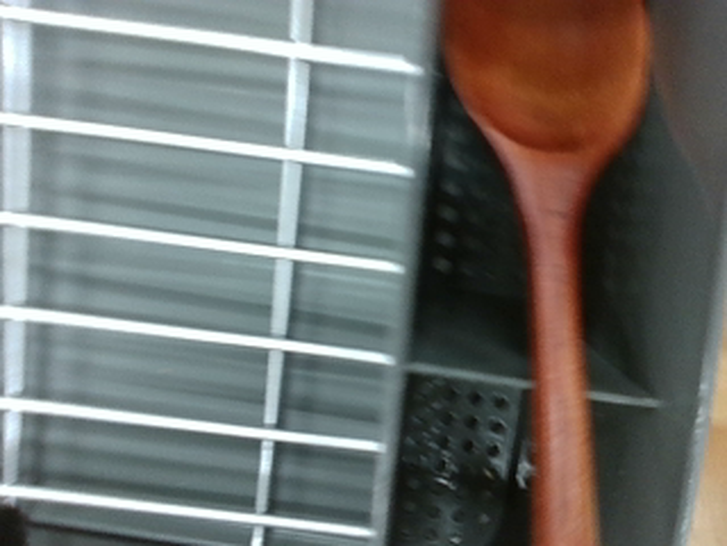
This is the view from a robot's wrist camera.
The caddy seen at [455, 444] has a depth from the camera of 23.0cm.
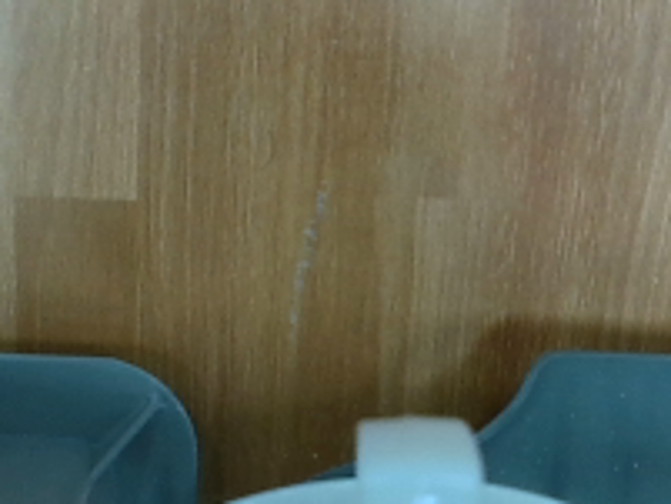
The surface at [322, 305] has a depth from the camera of 24.0cm.
